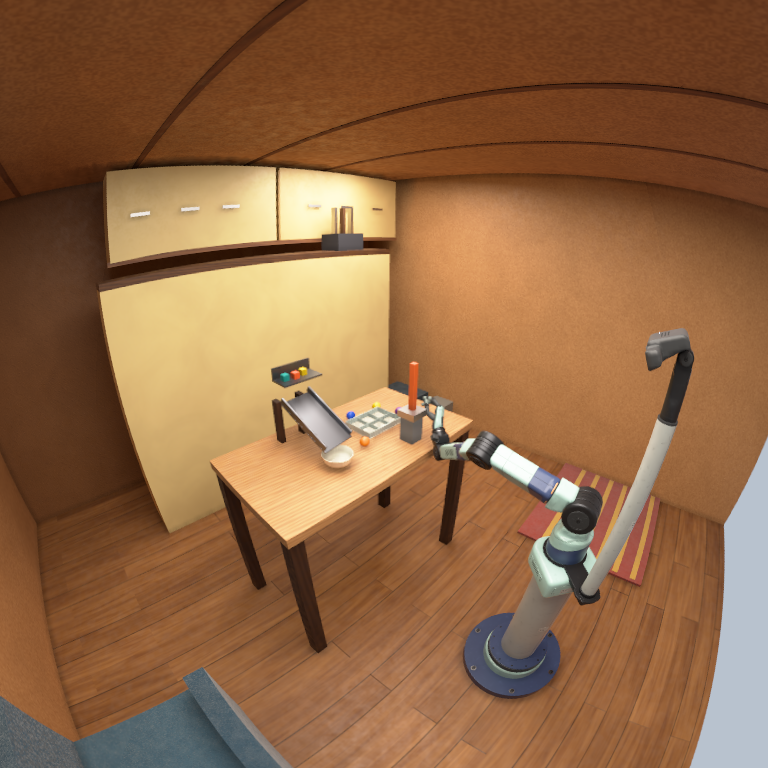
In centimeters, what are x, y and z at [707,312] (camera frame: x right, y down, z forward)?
(214.3, -47.4, 172.8)

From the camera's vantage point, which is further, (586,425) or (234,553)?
(586,425)

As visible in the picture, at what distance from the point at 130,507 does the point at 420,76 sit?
3077 millimetres

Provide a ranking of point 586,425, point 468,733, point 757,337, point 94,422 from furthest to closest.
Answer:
point 586,425 > point 94,422 > point 757,337 > point 468,733

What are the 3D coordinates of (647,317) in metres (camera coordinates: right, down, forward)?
(1.824, -0.460, 2.054)

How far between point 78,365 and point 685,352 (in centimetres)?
305.3

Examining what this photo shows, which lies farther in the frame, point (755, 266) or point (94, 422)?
point (94, 422)

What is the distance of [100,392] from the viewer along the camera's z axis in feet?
6.87

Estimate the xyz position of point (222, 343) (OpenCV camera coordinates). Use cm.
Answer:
(-96.3, -24.1, 203.3)

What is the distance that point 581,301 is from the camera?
2.37 meters

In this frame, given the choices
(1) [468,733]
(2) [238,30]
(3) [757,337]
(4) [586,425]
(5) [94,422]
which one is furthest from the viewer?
(4) [586,425]

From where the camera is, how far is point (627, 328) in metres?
2.18

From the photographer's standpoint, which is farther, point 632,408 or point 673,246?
point 632,408

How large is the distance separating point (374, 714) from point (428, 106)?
2542 millimetres

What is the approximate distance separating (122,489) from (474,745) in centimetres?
292.1

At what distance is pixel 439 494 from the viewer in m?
2.54

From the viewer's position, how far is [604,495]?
2.36m

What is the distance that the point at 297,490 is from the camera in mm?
1277

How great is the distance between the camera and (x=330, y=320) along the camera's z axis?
2.61 metres

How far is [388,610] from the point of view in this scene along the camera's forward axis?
164.6 cm

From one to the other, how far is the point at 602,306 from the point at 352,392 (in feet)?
6.76

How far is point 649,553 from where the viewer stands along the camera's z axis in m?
1.80

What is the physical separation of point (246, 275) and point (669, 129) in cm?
227.4
